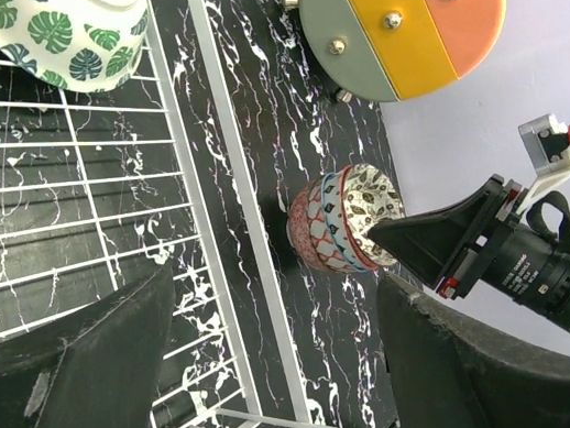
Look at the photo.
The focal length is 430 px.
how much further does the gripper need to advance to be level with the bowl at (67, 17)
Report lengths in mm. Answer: 172
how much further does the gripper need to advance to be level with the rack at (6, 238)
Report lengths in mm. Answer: 92
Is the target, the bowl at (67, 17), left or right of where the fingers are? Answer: left
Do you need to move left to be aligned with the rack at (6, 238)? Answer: Yes
